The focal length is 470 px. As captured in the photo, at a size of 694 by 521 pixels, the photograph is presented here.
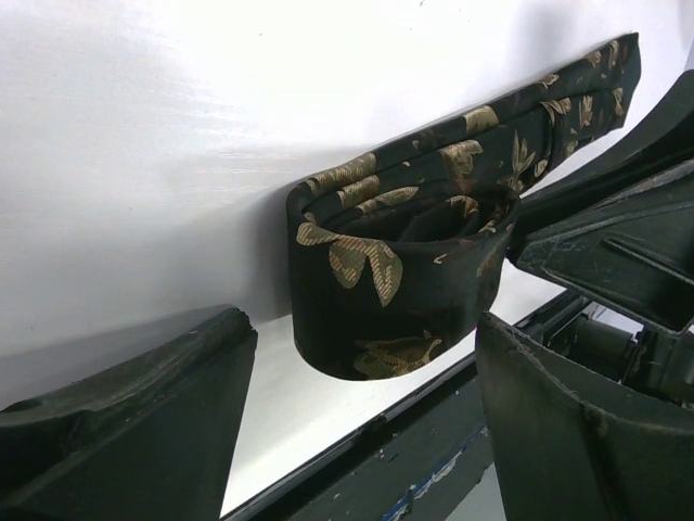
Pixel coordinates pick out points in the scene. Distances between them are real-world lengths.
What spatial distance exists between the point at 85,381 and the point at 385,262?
0.073 metres

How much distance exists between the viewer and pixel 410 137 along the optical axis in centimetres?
19.2

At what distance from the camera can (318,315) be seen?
14.0cm

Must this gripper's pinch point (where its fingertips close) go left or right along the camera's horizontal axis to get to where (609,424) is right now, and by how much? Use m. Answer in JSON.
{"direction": "right", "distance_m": 0.030}

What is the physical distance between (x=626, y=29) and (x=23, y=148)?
0.437 meters

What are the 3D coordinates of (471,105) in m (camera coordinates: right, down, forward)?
(0.060, -0.075, 0.225)

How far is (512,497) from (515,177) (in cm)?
18.0

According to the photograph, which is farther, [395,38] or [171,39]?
[395,38]

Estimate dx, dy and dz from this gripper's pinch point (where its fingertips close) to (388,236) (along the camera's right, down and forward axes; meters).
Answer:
(0.010, -0.027, 0.018)

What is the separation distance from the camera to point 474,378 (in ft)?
1.121

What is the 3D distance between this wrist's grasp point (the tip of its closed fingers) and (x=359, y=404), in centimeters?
9.5

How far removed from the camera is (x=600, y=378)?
0.279 ft

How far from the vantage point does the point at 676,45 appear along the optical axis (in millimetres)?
530

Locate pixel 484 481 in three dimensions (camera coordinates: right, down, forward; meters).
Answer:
(0.130, 0.209, 0.434)

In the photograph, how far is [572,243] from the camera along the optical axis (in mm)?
177

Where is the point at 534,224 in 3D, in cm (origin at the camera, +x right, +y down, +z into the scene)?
(7.8, -1.5, 19.1)

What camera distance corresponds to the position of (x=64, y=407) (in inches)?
2.97

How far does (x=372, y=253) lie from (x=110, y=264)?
6.6cm

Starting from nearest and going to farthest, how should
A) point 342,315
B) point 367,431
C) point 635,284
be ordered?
point 342,315
point 635,284
point 367,431

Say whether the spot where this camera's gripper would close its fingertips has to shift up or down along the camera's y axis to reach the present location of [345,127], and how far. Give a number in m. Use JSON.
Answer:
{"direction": "up", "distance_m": 0.065}

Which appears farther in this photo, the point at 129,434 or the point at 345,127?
the point at 345,127

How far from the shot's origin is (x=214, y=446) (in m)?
0.116

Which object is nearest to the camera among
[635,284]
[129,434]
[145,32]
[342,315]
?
[129,434]

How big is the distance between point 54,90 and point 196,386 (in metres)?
0.069

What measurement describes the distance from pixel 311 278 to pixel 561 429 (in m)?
0.080

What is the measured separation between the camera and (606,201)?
0.175 m

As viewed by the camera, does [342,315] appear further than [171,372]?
Yes
